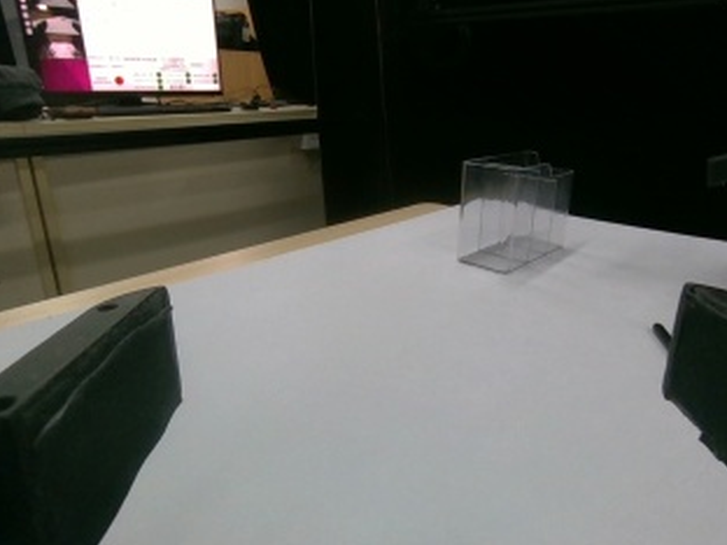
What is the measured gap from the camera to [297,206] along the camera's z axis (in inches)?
76.42

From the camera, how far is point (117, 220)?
4.855 ft

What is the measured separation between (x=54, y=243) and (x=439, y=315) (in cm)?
133.0

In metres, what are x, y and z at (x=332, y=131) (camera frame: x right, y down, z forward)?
(-0.097, -0.434, 1.556)

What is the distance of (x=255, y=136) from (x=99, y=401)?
152.5 centimetres

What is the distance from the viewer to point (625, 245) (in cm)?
56.1

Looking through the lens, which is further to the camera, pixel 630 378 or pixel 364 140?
pixel 364 140

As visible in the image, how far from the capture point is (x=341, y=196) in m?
1.591

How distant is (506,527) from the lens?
0.683ft

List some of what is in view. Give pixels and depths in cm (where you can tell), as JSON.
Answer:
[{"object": "lit monitor", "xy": [126, 38], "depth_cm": 163.7}, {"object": "clear box", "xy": [513, 208]}]

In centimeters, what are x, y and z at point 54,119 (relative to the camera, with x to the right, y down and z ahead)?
(-80.1, -39.6, 131.4)

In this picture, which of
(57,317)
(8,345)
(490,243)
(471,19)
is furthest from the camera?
(471,19)

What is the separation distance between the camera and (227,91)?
2.081 m

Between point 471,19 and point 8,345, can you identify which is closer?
point 8,345

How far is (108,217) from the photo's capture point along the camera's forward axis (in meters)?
1.460

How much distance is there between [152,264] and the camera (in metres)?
1.591

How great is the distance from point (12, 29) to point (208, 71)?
0.580 metres

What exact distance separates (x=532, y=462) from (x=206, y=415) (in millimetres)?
173
